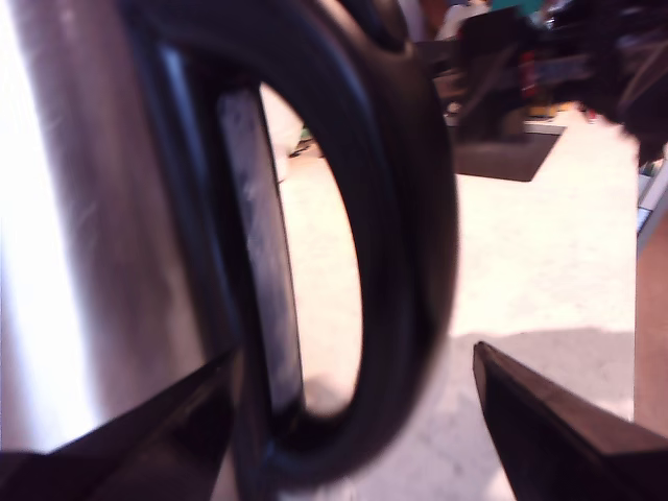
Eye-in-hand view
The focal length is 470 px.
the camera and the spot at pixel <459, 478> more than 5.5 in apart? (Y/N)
Y

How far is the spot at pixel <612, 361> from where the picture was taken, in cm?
It's roughly 32.1 cm from the lens.

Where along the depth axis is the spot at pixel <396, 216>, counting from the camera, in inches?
4.4 in or so.

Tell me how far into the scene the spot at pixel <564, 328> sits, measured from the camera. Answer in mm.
Around 357 mm.

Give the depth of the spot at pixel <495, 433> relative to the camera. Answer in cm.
I'd say 11.9 cm.

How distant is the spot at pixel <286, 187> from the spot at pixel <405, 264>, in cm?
~62.0 cm

